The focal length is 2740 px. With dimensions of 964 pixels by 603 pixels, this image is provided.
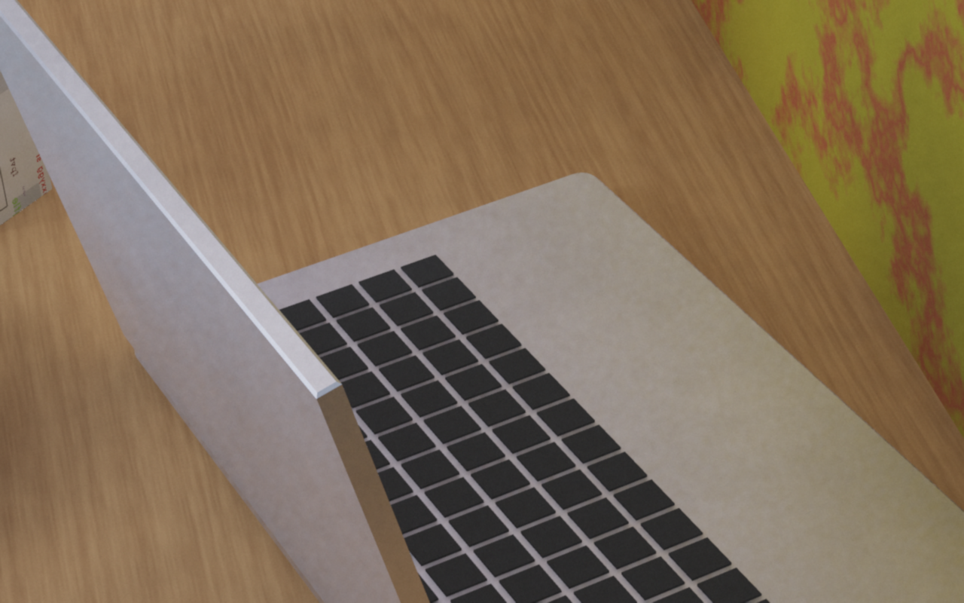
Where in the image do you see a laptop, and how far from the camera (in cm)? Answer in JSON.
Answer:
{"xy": [492, 397], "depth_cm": 103.6}

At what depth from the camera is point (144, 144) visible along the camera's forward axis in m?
1.225

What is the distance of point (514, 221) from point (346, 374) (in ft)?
0.395

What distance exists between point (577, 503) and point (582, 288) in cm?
13.4

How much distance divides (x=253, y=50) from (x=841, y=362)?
14.30 inches

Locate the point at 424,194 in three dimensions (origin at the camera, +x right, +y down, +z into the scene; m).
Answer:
(-0.025, -0.046, 1.177)

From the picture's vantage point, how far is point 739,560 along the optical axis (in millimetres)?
952

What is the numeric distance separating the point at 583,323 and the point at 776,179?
0.143 meters

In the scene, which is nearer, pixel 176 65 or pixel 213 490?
pixel 213 490

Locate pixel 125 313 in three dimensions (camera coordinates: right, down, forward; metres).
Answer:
(-0.136, 0.004, 1.048)

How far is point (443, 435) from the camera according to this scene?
1019 mm

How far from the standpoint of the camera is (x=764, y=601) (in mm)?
933

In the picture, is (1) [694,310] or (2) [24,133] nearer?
(1) [694,310]

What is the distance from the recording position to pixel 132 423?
1059 millimetres

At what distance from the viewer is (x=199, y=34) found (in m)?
1.303

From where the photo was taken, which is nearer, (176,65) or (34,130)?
(34,130)

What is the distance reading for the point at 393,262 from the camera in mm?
1115

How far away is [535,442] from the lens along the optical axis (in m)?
1.012
